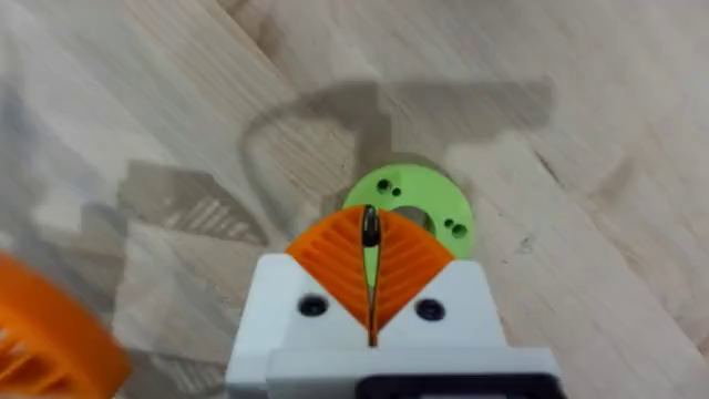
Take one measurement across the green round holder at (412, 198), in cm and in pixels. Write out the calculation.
Real size ≈ 7.8 cm
Edges: (364, 177), (474, 225)
Size in the image = √((474 − 364)² + (225 − 177)²) = 120 px
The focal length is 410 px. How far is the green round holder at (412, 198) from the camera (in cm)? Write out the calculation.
Distance = focal length × real size / size in the image = 410 × 7.8 / 120 = 26.6 cm
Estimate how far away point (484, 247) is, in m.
0.287
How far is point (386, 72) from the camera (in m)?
0.259
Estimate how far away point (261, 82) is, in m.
0.260
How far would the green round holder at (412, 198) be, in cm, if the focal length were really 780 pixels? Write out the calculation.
Distance = focal length × real size / size in the image = 780 × 7.8 / 120 = 50.7 cm
